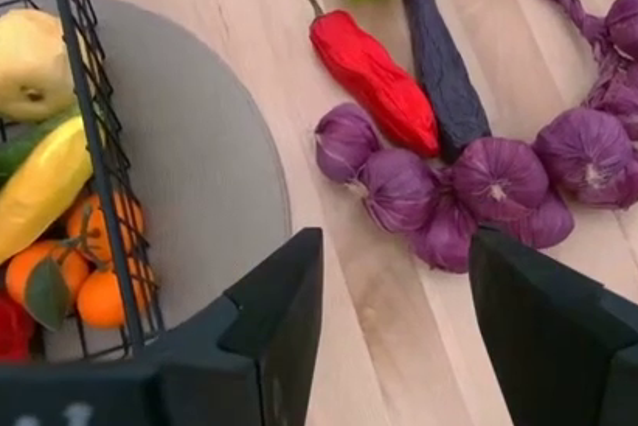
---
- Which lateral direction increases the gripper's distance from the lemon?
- Right
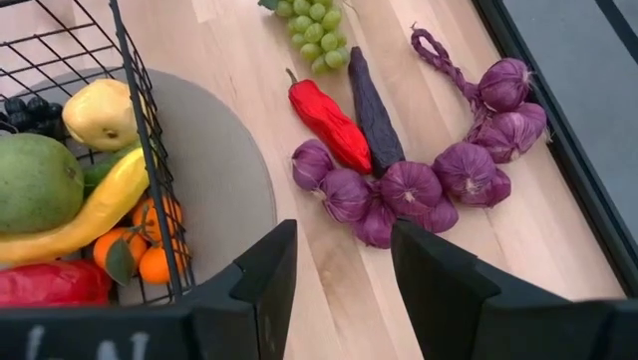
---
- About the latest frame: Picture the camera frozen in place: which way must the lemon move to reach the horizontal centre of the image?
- Right
